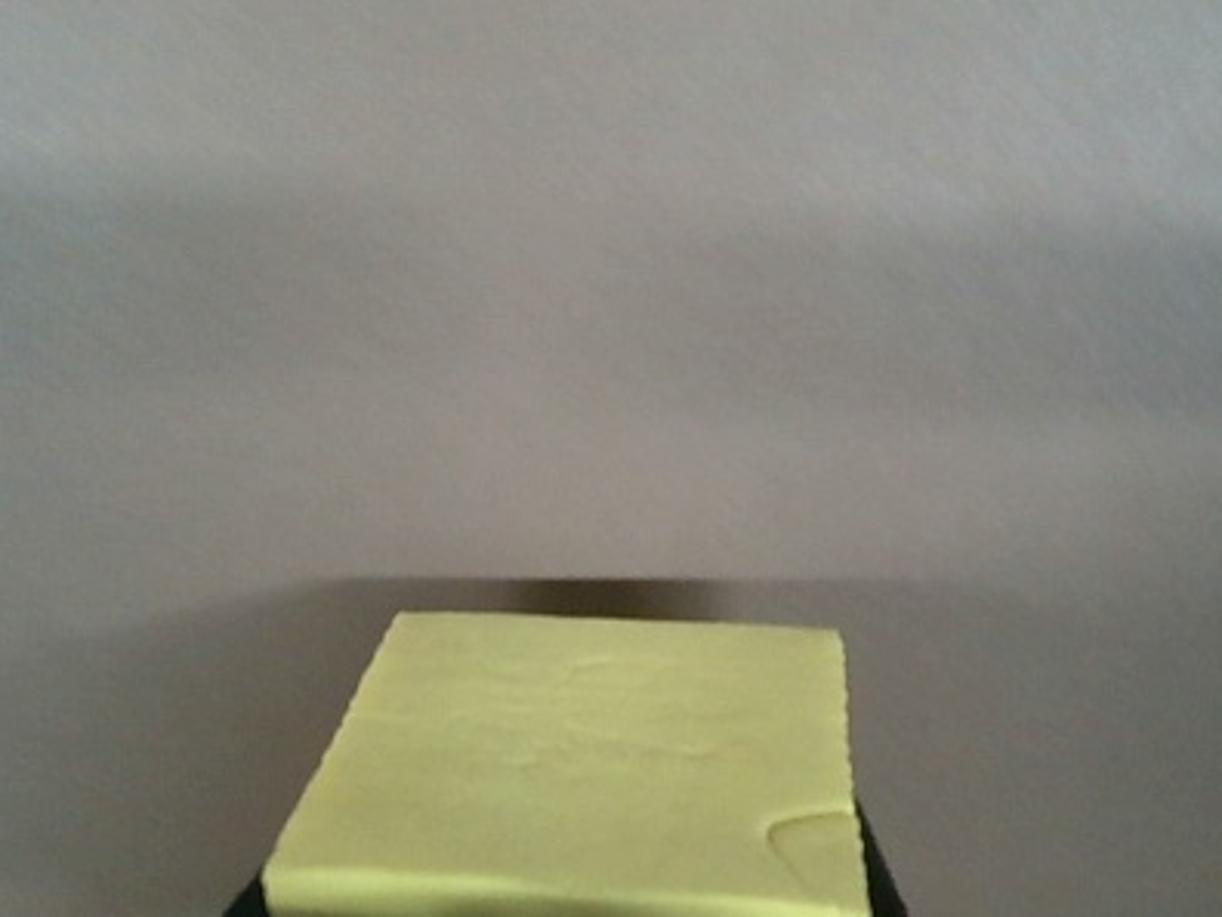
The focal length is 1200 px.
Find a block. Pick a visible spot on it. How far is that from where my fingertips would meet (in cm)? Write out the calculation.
Where the fingertips would meet: at (588, 888), depth ≈ 16.4 cm
Block: at (569, 878), depth ≈ 11.5 cm
Ahead = object depth - fingertip depth = 11.5 - 16.4 = -4.9 cm
Right of the fingertips ≈ 0.1 cm
Down from the fingertips ≈ -1.9 cm
Distance = √(ahead² + right² + down²) = √((-4.9)² + 0.1² + (-1.9)²) = 5.3 cm
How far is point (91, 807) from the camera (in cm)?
19.5
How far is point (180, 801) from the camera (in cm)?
19.7
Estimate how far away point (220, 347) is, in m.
0.183
